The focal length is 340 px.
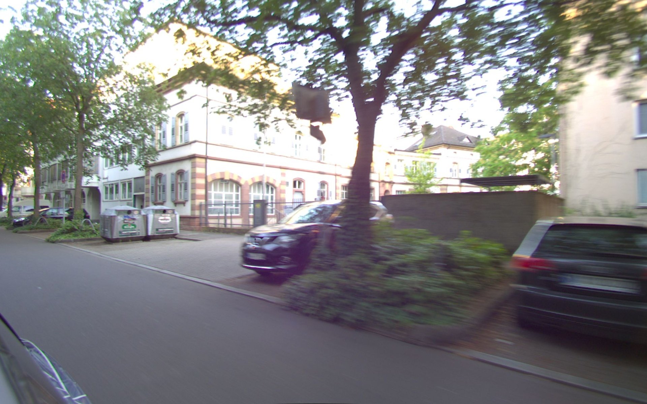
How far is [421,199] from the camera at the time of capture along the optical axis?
36.2 ft

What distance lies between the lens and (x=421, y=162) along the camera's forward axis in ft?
136

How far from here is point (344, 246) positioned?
6.25 metres

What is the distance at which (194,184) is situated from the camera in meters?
20.1

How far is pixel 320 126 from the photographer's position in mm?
5760

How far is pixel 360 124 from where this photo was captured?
584 centimetres

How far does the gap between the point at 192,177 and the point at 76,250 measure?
8292 millimetres

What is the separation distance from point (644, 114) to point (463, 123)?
34.6ft

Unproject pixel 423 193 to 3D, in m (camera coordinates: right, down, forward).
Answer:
(3.43, -0.23, 10.98)

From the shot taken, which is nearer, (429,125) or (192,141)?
(429,125)

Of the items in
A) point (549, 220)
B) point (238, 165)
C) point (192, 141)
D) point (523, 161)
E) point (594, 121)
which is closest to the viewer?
point (549, 220)

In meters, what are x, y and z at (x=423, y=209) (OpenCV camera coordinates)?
(3.42, 0.29, 10.93)

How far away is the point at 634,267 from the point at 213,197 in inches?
813

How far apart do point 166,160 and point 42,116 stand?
6716 mm

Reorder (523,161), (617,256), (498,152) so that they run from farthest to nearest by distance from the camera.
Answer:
(498,152) → (523,161) → (617,256)

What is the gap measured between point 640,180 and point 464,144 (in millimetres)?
32171

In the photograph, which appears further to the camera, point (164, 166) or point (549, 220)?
point (164, 166)

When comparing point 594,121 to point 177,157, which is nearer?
point 594,121

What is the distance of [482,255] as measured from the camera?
5758 mm

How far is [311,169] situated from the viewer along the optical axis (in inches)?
1102

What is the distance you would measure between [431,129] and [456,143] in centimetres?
3630

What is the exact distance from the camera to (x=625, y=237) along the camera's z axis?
3.48 metres

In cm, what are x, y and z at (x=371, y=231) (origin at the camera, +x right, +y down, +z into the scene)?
(85, 48, 541)
